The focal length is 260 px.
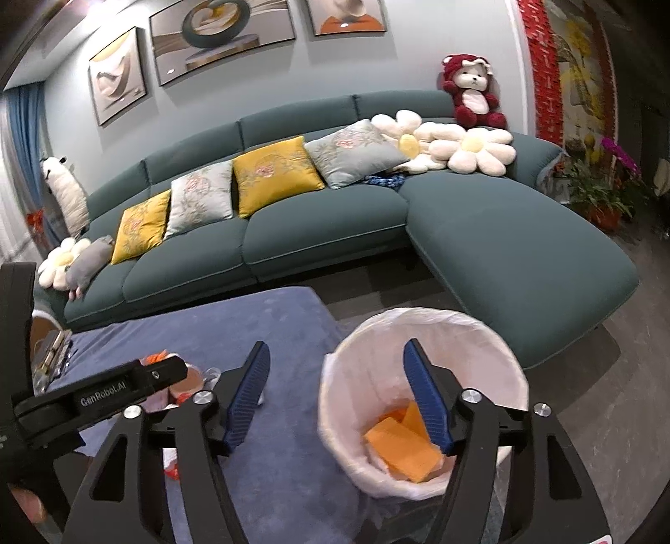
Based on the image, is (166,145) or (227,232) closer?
(227,232)

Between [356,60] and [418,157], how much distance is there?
0.834 meters

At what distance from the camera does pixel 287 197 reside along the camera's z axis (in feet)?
3.935

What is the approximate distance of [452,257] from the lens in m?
0.714

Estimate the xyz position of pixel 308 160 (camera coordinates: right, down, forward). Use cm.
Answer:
(-14.8, -64.0, 126.1)

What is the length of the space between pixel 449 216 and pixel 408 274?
472 millimetres

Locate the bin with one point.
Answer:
(423,334)

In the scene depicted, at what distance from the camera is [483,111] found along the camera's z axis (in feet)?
4.182

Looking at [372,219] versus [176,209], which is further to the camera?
[176,209]

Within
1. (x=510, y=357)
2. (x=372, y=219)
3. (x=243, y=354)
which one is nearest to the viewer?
(x=510, y=357)

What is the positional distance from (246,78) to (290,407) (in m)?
1.792

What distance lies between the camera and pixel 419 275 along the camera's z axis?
1.240 metres

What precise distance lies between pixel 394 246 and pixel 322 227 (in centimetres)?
32.8

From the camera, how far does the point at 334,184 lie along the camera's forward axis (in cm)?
117.3

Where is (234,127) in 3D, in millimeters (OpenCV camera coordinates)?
(-630, -944, 1304)

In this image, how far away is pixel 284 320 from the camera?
0.520 meters

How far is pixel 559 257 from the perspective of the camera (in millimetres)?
562

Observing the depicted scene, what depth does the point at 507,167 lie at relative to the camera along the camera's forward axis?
1094mm

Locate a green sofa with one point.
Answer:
[326,221]
